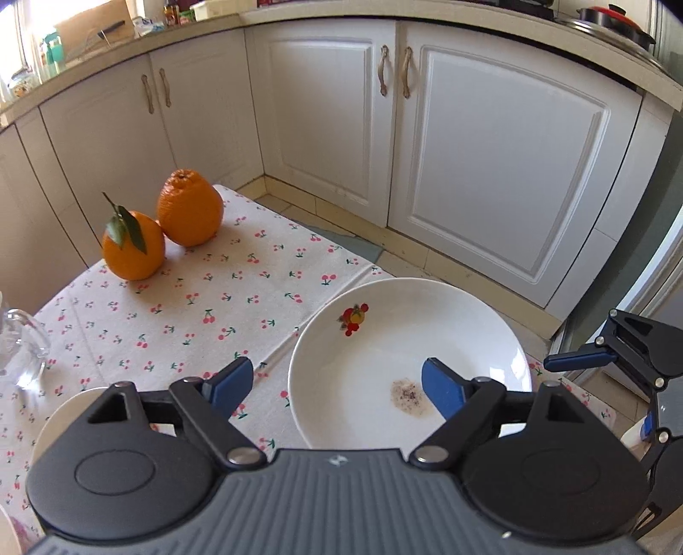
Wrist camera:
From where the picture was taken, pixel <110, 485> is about 41 mm away.
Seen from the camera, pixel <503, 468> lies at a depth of 51 mm.
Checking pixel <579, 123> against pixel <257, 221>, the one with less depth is pixel <257, 221>.
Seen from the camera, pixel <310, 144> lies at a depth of 1039 mm.
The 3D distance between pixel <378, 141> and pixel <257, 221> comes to 610 mm.
